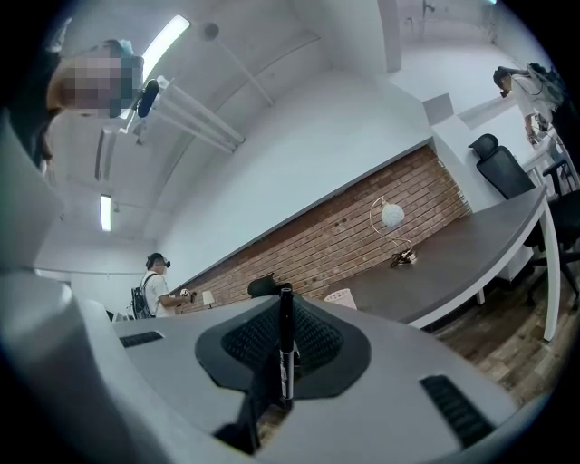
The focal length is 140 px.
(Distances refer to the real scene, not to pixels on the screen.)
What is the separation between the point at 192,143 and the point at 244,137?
2.792ft

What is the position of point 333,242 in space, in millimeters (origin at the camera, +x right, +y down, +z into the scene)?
(381, 107, 1134)

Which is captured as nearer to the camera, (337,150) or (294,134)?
(337,150)

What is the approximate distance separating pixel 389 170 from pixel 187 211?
9.972ft

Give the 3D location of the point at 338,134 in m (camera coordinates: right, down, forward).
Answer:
(0.456, -0.887, 1.080)

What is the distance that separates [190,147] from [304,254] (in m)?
2.327

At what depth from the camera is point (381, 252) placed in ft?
3.106

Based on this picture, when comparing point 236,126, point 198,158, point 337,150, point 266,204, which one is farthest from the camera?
point 198,158

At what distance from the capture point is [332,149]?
1.096m

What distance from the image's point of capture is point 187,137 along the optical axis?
162.3 cm

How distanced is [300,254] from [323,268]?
0.813 ft

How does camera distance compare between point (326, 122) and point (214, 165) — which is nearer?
point (326, 122)

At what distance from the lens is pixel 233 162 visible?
67.91 inches

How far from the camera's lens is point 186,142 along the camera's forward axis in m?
1.670

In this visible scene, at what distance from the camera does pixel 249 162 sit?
156.3cm

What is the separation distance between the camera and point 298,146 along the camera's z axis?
4.154ft

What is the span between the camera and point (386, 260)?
91.8cm
